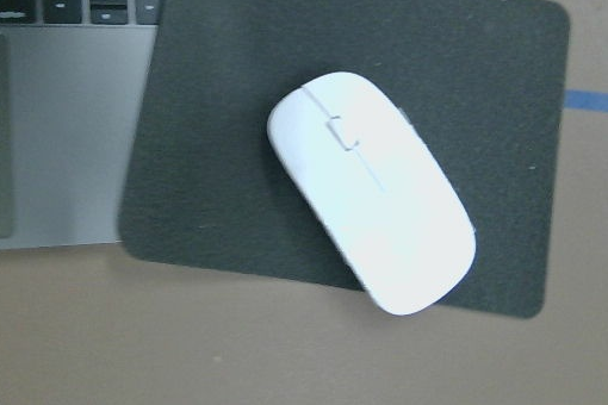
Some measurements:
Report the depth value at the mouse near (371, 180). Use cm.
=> About 23.8 centimetres from the camera.
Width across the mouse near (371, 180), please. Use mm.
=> 58 millimetres or so.
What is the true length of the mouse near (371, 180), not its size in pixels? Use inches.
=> Somewhere around 4.3 inches.
